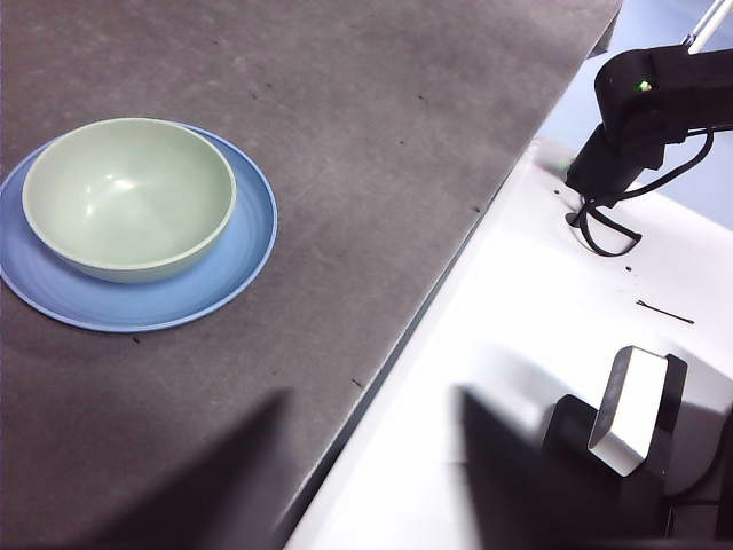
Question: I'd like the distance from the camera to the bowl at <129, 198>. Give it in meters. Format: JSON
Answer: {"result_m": 0.430}

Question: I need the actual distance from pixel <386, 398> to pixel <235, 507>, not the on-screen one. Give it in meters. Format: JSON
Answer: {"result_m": 0.303}

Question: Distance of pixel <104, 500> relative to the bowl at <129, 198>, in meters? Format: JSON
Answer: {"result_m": 0.234}

